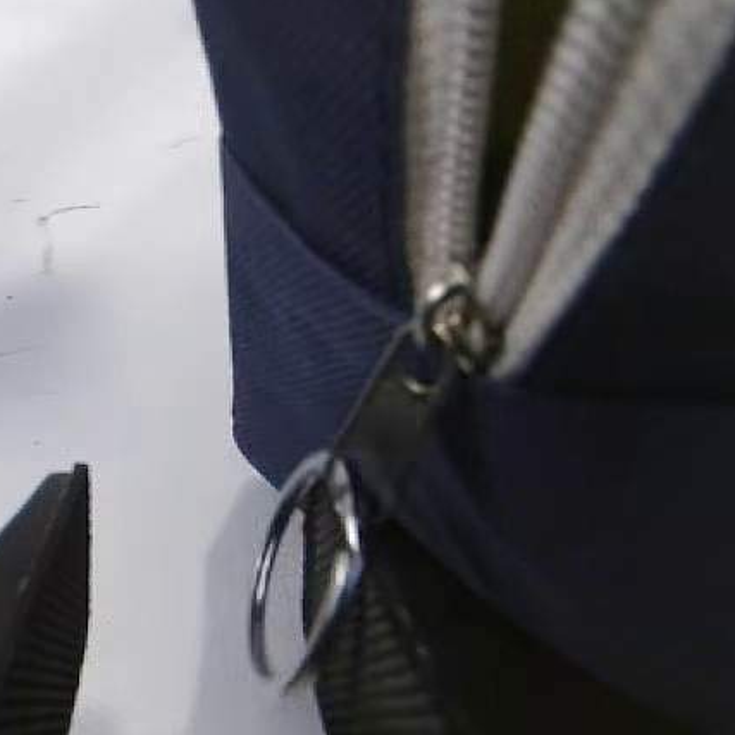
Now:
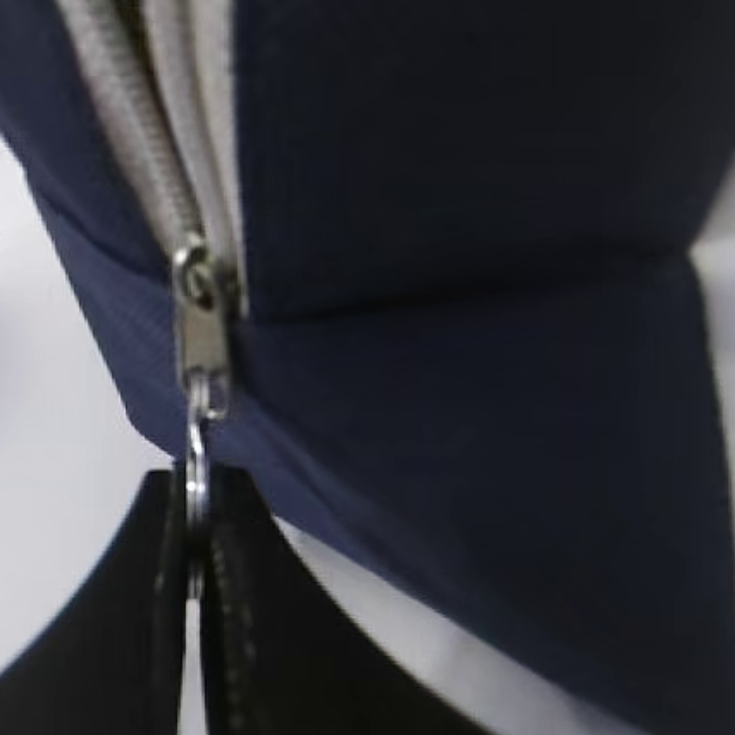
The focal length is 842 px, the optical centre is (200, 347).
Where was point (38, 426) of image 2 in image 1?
[121, 417]
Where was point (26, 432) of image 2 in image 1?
[107, 422]
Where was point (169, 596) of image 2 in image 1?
on the gripper
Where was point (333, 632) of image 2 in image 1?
on the gripper
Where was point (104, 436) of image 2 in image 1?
[193, 443]
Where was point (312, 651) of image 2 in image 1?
on the gripper
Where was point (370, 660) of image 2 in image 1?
on the gripper
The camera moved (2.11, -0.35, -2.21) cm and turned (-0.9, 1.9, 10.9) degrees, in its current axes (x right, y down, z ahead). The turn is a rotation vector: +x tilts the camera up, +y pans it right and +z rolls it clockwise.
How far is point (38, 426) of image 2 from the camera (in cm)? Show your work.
Same point in image 1: (121, 417)
Lens distortion: small
With the camera's turn undone = (121, 417) rotated by (0.9, -1.9, -10.9) degrees = (106, 420)
Shift in x = 106 - 38 = 68 px
Pixels from centre = 106 - 200 = -94 px
Depth = (focal length × move right - pixels from centre × move ahead) / shift = (842 × 2.11 - (-94) × (-2.21)) / 68 = (1776.62 - 207.74) / 68 = 1568.88 / 68 = 23.1 cm
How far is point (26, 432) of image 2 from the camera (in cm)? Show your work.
Same point in image 1: (107, 422)
Lens distortion: small
With the camera's turn undone = (107, 422) rotated by (0.9, -1.9, -10.9) degrees = (94, 428)
Shift in x = 94 - 26 = 68 px
Pixels from centre = 94 - 200 = -106 px
Depth = (focal length × move right - pixels from centre × move ahead) / shift = (842 × 2.11 - (-106) × (-2.21)) / 68 = (1776.62 - 234.26) / 68 = 1542.36 / 68 = 22.7 cm
